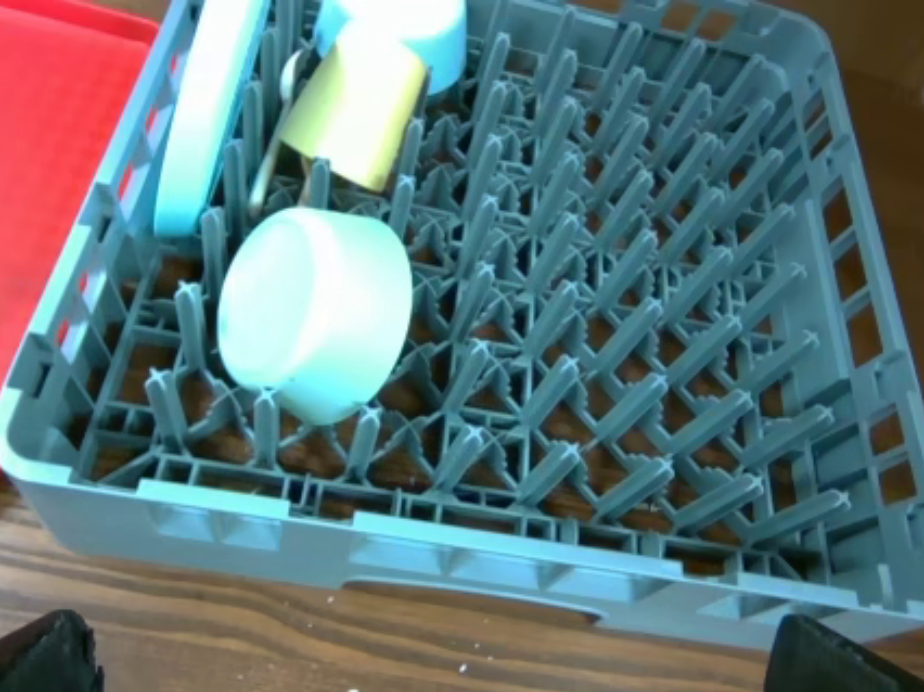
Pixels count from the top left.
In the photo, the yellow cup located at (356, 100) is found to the left of the gripper.
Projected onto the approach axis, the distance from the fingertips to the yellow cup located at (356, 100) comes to 383 millimeters.
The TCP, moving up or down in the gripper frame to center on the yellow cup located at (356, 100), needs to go 53 millimeters up.
